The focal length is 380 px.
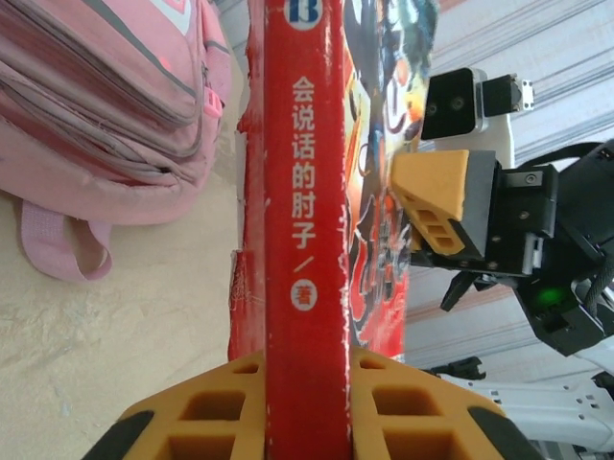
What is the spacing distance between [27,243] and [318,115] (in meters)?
0.251

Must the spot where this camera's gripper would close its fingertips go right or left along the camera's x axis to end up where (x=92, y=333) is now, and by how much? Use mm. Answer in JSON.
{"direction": "left", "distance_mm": 146}

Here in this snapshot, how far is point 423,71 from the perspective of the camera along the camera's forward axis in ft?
0.584

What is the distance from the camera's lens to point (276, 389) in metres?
0.059

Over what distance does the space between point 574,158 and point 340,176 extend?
10.06 inches

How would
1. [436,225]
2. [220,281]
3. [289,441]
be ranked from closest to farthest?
[289,441] < [436,225] < [220,281]

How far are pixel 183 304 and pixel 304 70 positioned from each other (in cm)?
31.7

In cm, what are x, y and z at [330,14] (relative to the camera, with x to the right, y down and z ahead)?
(0.4, -3.6, 6.2)

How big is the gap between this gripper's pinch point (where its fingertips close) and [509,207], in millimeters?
149

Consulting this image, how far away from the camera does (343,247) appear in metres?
0.060

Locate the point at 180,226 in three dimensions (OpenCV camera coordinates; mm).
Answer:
(-125, -4, 382)

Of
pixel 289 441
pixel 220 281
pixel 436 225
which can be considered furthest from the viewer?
pixel 220 281

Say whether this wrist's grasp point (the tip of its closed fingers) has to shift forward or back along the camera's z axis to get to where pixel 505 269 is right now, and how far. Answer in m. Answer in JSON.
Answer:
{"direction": "forward", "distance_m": 0.097}

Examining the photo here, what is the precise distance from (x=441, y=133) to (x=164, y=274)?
0.255 meters

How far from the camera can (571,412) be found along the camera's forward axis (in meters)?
0.516

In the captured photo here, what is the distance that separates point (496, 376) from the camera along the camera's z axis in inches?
28.81

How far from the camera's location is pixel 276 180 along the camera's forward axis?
0.198 feet

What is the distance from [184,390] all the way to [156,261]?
28.4cm

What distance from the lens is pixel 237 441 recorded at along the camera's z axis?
0.056 metres

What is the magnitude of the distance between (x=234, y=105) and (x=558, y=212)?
498mm

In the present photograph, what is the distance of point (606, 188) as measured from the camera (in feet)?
0.713

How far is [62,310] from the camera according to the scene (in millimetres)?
241

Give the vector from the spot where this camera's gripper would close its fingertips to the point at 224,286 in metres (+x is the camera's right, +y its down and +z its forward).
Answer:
(-0.088, 0.027, 0.318)

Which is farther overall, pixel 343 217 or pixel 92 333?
pixel 92 333

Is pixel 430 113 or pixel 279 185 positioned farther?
pixel 430 113

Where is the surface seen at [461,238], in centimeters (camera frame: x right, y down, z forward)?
(7.4, 0.4, 17.4)

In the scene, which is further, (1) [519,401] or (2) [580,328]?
(1) [519,401]
